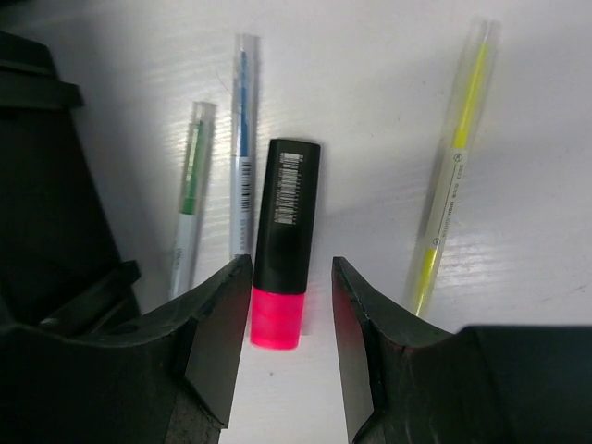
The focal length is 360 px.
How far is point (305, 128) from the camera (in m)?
0.171
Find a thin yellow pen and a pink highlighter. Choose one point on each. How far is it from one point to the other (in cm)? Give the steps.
Thin yellow pen: pixel (472, 76), depth ≈ 16.1 cm
Pink highlighter: pixel (287, 221), depth ≈ 16.9 cm
Difference in the image plane ≈ 10.5 cm
Depth difference = 16.9 − 16.1 = 0.8 cm
Distance = √(difference in the image plane² + depth difference²) = √(10.5² + 0.8²) = 10.5 cm
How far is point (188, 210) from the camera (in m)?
0.178
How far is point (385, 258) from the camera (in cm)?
18.4
